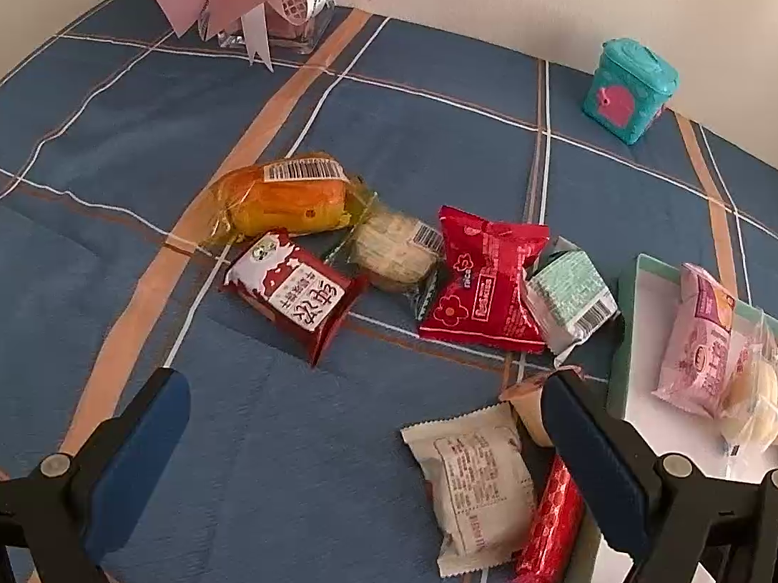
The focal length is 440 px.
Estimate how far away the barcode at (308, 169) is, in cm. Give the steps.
Real span ~ 4.9 cm
Opposite edges: (264, 170), (342, 169)
Apparent span = sqrt((342 - 264)**2 + (170 - 169)**2) = 78 px
Distance = focal length * real span / apparent span = 440 * 4.9 / 78 = 27.6 cm
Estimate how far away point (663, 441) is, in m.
0.22
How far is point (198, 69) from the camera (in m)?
0.40
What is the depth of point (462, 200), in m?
0.32
